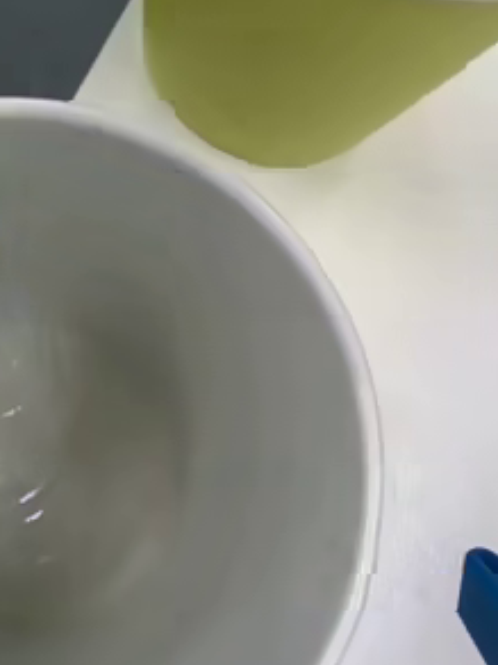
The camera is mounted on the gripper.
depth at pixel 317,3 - 31.6 cm
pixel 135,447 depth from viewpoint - 44.4 cm
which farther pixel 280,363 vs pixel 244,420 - pixel 244,420
